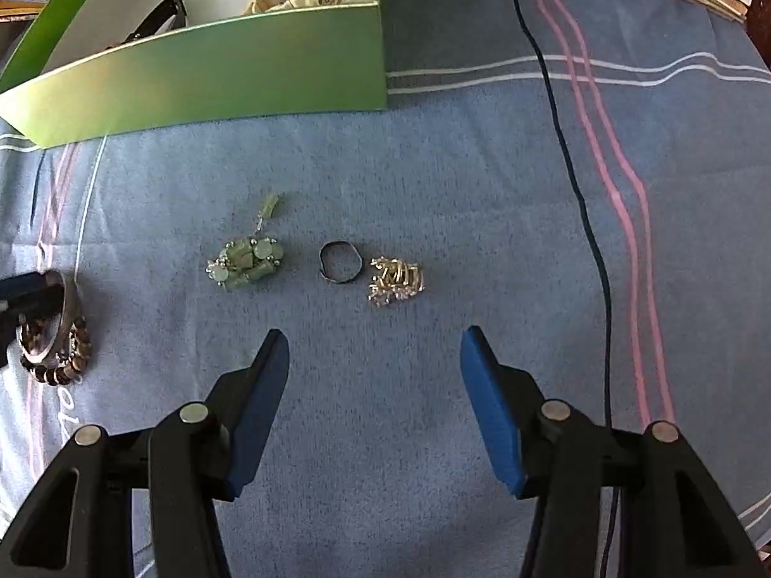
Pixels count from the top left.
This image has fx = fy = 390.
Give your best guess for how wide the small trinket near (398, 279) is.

Around 2.2 centimetres.

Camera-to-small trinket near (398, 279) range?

Around 16.6 centimetres.

